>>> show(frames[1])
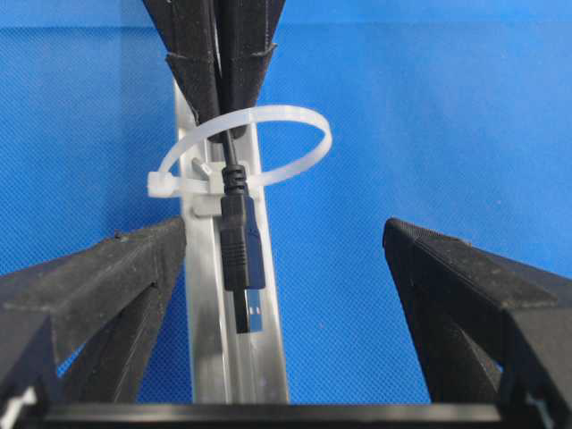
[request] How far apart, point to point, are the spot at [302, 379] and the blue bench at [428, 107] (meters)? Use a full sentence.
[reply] The vector from the spot at [302, 379] to the blue bench at [428, 107] has a length of 0.131 metres.
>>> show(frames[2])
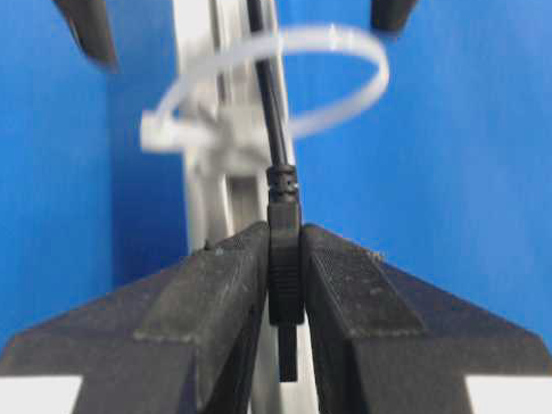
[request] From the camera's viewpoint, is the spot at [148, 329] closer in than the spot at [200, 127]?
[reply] yes
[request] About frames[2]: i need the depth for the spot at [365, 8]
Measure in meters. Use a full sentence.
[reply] Looking through the camera, the spot at [365, 8] is about 0.243 metres away.
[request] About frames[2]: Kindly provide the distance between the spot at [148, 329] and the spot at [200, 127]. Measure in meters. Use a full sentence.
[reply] Taking depth into account, the spot at [148, 329] and the spot at [200, 127] are 0.106 metres apart.
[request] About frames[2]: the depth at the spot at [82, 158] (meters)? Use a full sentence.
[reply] The z-distance from the camera to the spot at [82, 158] is 0.213 metres.
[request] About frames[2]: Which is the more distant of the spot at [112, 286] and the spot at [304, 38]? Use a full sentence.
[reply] Measured from the camera, the farther of the spot at [112, 286] and the spot at [304, 38] is the spot at [112, 286].
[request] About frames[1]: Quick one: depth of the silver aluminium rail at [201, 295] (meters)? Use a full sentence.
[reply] The silver aluminium rail at [201, 295] lies at roughly 0.171 metres from the camera.
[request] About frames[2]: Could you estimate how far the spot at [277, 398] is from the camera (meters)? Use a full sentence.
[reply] The camera sees the spot at [277, 398] at a depth of 0.172 metres.
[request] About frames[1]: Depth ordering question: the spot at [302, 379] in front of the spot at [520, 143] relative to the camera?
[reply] yes
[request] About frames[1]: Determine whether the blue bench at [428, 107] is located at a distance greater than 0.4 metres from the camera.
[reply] no
